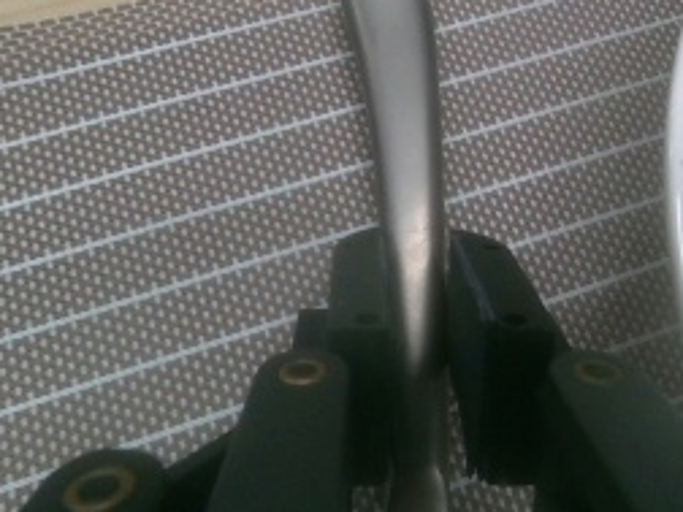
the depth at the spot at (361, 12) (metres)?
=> 0.107 metres.
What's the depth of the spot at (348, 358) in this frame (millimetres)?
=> 73 millimetres.
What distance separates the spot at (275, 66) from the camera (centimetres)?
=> 12.3 centimetres.
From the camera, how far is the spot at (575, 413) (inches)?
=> 2.4 inches.
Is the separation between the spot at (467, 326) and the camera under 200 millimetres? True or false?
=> True.
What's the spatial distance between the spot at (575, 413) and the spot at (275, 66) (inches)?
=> 3.6 inches.
